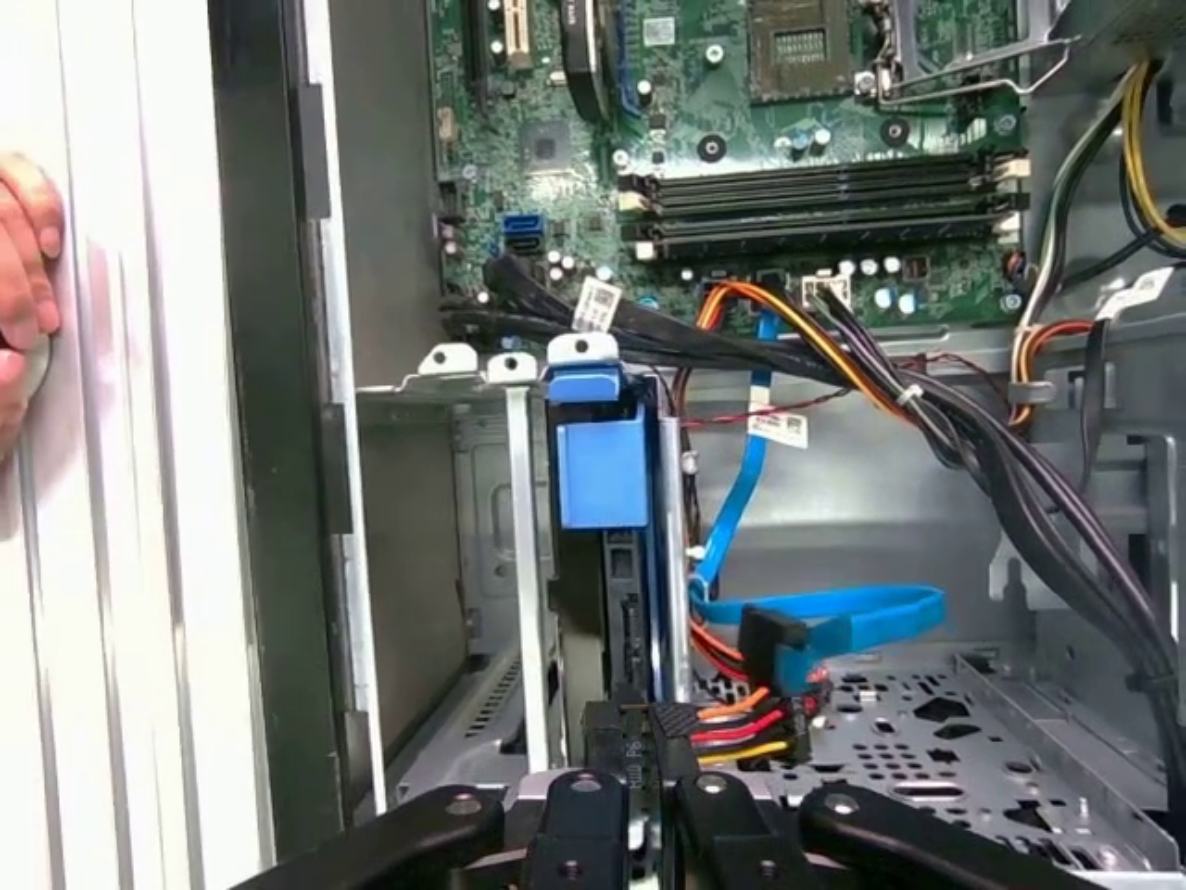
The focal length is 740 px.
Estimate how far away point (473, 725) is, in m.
0.254
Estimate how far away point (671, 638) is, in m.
0.196
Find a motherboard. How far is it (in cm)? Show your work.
Pixel: (660, 149)
Opposite edges: (438, 164), (1027, 164)
Size in pixels = 1027 − 438 = 589 px
Real size ≈ 24.3 cm
Depth = focal length × real size / size in pixels = 740 × 24.3 / 589 = 30.5 cm
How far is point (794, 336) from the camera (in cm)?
27.7
